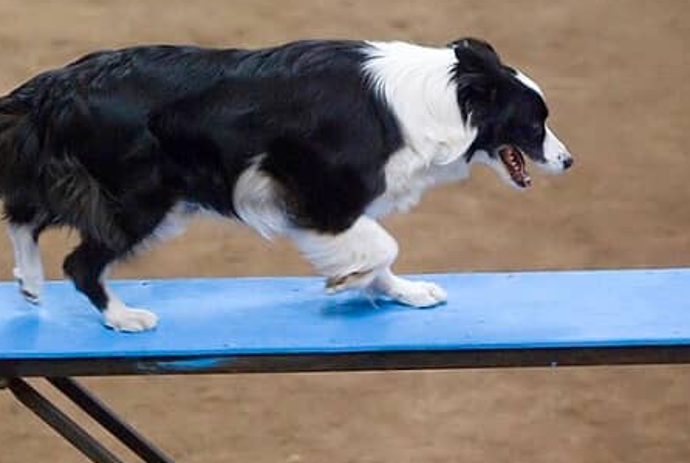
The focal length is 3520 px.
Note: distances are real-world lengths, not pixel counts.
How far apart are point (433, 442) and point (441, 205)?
1.84 meters

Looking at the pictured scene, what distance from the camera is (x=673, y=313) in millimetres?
5585

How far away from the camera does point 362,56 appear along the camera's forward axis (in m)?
5.41

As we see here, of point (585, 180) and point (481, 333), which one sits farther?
point (585, 180)

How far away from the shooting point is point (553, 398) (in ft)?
27.9

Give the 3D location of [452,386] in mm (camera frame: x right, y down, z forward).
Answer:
(265, 381, 8675)

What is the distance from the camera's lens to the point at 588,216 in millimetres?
9856

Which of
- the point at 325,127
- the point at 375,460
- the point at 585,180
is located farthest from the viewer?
the point at 585,180

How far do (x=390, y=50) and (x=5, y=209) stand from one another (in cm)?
66

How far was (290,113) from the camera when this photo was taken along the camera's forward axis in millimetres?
5292

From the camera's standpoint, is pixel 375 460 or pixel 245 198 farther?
pixel 375 460

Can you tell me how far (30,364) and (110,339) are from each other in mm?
146

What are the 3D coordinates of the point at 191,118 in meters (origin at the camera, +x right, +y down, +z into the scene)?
(-0.23, -0.17, 5.31)

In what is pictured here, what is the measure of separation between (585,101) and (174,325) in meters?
5.49

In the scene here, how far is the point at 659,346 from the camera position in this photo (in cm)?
535

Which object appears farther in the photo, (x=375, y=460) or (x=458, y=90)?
(x=375, y=460)

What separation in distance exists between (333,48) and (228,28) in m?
6.21

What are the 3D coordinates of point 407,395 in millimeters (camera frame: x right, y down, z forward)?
(153, 400, 8589)

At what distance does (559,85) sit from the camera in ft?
36.2

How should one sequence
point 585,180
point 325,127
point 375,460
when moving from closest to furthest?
point 325,127, point 375,460, point 585,180

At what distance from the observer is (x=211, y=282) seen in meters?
6.01

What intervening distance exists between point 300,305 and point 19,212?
1.65 ft

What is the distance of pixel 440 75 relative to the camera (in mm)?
5373
